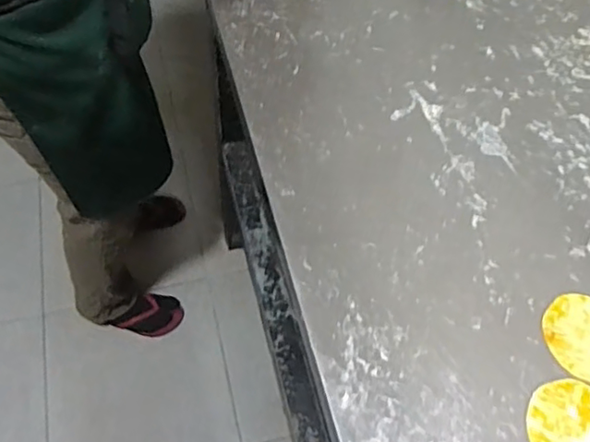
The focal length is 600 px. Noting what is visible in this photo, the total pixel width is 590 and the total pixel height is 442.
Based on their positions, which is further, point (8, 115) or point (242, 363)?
point (242, 363)

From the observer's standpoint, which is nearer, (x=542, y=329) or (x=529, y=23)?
(x=542, y=329)

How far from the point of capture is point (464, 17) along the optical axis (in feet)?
2.829

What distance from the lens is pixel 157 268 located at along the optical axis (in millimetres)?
1483

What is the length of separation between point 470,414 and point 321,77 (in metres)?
0.437

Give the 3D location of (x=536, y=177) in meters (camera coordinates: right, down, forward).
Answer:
(0.283, -0.054, 0.725)

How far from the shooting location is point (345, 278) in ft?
2.106

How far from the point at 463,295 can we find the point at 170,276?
3.213ft

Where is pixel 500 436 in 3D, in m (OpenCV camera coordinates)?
(0.182, 0.188, 0.573)

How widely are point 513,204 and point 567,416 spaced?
227 millimetres

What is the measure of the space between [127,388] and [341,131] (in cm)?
89.3

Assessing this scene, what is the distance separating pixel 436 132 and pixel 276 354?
0.437m

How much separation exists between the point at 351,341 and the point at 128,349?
3.029ft

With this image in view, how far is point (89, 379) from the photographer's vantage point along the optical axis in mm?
1357

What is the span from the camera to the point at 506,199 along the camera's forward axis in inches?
27.70

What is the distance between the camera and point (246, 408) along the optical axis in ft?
4.393

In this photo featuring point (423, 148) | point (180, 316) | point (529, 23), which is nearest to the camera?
point (423, 148)

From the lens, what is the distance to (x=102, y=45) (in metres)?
0.743

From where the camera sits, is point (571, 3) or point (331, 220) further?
point (571, 3)

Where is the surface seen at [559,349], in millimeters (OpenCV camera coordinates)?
(255, 121, 619)

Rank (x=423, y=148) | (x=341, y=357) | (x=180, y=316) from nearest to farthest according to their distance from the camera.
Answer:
(x=341, y=357), (x=423, y=148), (x=180, y=316)

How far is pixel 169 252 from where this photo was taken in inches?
59.09

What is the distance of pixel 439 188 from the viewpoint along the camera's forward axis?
2.322ft
